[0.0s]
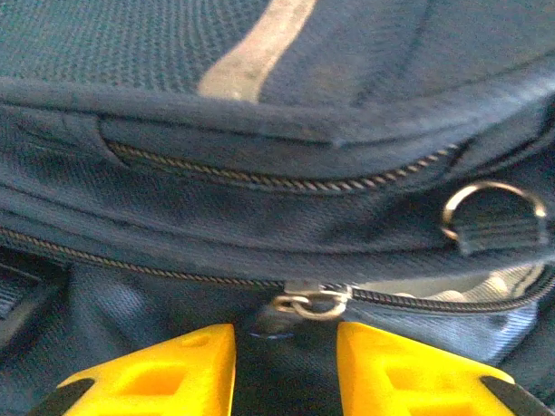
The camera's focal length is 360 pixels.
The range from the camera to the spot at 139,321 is 92 millimetres.
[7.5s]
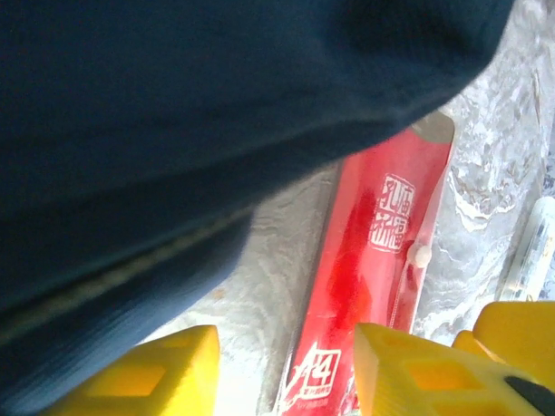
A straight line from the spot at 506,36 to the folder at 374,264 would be 195 millimetres long.
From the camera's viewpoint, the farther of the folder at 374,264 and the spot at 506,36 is the spot at 506,36.
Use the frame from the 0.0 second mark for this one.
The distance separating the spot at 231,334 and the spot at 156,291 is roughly 23 millimetres.
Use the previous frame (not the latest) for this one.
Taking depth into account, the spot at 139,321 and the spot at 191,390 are 38 millimetres apart.
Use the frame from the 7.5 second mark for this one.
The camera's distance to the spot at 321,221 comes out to 153 millimetres.
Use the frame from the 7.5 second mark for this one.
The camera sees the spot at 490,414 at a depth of 57 millimetres.
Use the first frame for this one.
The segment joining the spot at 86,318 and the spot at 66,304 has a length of 7 millimetres.
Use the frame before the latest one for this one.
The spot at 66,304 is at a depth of 91 millimetres.
